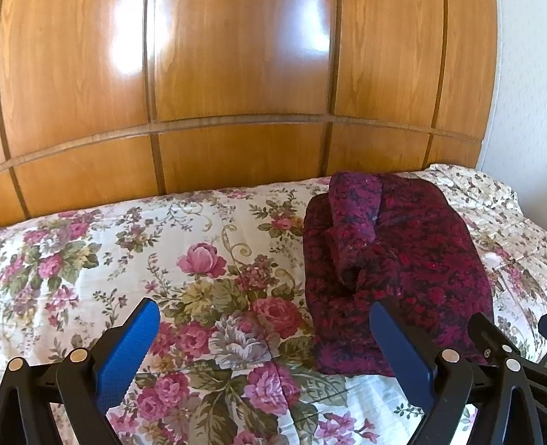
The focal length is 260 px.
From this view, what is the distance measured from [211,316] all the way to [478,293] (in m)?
0.273

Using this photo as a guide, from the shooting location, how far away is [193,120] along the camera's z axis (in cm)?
48.0

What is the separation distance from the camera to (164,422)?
0.158 meters

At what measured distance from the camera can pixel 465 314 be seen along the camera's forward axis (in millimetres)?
153

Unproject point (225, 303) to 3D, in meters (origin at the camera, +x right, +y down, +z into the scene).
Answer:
(-0.055, 0.093, 0.282)

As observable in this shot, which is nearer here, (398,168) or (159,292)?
(159,292)

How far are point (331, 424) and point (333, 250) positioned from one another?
0.171m

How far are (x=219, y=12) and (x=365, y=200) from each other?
1.445 ft

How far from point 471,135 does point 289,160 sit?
75.5cm

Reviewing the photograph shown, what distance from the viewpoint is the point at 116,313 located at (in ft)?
0.838

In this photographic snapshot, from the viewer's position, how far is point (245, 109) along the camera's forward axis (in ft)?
1.637

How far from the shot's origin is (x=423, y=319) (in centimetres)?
14.4

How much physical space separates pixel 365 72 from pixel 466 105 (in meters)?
0.477

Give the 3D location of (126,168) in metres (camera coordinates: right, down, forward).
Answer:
(-0.313, -0.117, 0.483)

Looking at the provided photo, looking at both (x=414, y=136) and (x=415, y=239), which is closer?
(x=415, y=239)

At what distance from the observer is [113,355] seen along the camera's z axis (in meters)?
0.065

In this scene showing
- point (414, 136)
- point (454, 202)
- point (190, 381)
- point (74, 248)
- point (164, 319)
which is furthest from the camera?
point (414, 136)

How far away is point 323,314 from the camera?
0.624 feet

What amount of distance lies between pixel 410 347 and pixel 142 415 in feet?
0.737

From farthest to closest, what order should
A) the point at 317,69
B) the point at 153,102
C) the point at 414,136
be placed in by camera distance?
the point at 414,136 > the point at 317,69 > the point at 153,102

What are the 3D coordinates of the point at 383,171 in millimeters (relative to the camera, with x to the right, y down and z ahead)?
(322, -149, 700)

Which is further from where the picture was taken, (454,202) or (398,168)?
(398,168)

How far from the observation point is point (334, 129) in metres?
0.585
